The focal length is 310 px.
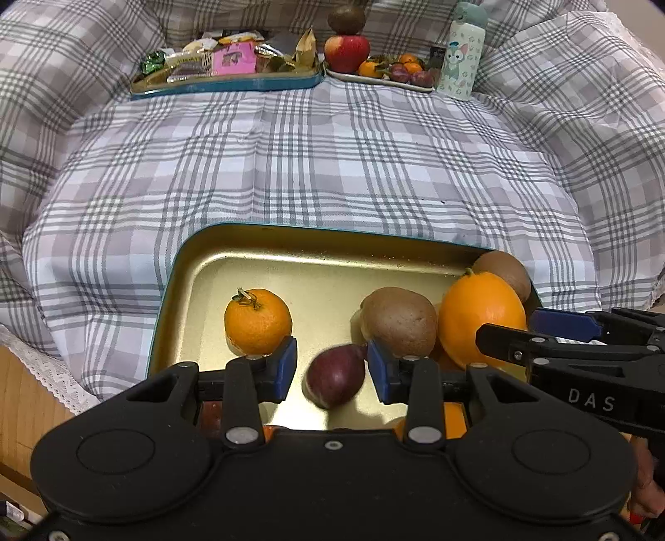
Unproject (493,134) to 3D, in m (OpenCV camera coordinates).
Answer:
(0.255, -0.219, 0.414)

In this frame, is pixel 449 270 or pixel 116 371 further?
pixel 449 270

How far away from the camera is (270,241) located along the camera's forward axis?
9.53 inches

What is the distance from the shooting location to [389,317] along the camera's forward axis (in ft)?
0.639

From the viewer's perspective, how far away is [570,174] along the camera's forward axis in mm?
359

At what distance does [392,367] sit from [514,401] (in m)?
0.045

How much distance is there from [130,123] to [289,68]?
0.243m

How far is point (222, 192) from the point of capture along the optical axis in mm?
266

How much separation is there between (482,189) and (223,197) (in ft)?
0.912

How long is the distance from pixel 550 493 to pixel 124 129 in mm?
488

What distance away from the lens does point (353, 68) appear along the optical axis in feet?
1.420

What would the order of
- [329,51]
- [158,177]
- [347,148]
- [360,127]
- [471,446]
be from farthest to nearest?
1. [329,51]
2. [360,127]
3. [347,148]
4. [158,177]
5. [471,446]

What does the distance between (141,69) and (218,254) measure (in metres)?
0.382

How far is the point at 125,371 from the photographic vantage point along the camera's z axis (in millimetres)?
205

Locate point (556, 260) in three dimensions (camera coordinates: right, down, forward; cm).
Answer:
(24.9, -1.1, 28.3)

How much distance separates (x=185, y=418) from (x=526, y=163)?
0.484 m

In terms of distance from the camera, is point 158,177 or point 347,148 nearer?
point 158,177

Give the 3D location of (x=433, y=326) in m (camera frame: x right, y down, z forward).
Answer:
(0.065, 0.037, 0.196)

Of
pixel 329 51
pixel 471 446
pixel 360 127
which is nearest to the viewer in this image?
pixel 471 446

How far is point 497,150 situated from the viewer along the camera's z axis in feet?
1.238

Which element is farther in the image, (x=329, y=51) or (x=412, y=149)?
(x=329, y=51)

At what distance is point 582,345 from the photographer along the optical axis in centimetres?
10.2

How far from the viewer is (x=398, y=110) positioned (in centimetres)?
39.9
